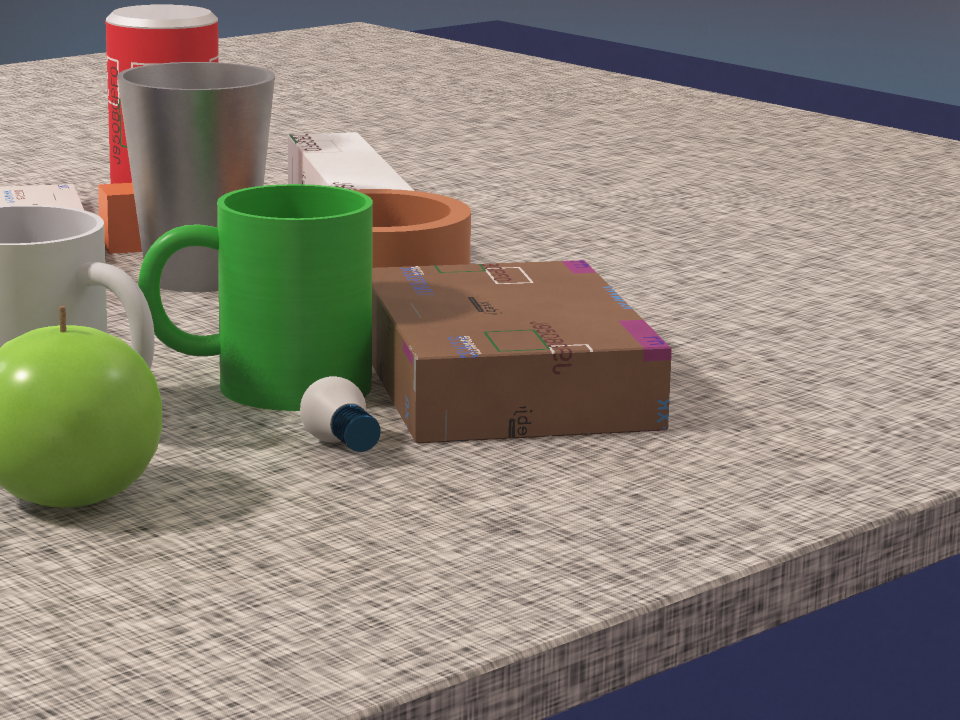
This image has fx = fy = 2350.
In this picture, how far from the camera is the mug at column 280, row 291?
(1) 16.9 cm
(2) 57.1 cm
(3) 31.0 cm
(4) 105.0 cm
(4)
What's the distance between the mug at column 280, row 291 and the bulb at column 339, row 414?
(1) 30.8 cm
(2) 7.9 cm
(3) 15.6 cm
(2)
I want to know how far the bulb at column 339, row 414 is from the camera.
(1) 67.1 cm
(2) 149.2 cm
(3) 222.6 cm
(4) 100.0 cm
(4)
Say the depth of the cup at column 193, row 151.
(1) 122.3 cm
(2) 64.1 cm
(1)
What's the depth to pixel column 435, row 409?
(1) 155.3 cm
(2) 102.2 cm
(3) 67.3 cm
(2)
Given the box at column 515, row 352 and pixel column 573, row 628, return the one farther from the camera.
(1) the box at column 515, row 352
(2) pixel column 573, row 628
(1)
